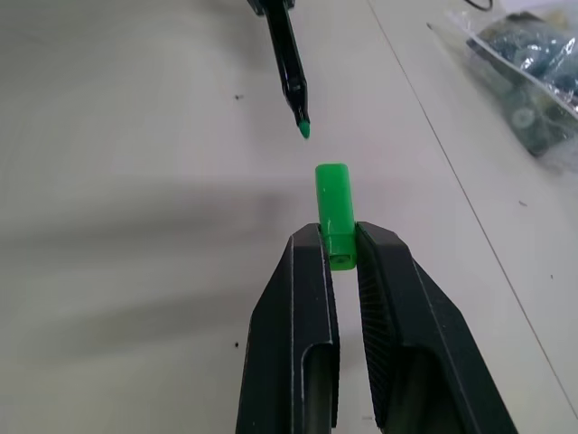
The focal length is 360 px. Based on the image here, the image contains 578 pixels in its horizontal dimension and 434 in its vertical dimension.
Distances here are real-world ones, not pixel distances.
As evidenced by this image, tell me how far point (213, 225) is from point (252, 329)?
0.113 meters

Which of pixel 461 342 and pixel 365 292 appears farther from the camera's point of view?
pixel 365 292

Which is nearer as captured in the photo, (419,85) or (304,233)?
(304,233)

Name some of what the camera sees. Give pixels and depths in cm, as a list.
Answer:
- cap (334, 211): 10.1 cm
- marker (287, 63): 17.9 cm

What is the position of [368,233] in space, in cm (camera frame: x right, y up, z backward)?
(2.0, -0.4, -8.8)

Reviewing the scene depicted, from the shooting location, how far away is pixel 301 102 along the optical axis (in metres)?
0.174

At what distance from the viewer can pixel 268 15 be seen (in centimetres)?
18.9

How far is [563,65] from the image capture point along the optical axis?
0.343 metres

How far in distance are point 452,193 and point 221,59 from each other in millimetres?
211

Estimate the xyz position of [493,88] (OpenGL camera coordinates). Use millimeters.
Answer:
(225, 138, -381)

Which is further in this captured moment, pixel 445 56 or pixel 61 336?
pixel 445 56

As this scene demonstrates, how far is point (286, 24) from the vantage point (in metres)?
0.188

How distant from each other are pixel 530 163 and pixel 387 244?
16.80 inches

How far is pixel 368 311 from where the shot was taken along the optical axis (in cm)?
7.6

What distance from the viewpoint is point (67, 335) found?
0.409ft

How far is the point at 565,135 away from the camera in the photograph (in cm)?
34.7

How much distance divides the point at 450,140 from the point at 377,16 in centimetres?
15.1

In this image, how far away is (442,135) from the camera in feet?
1.097
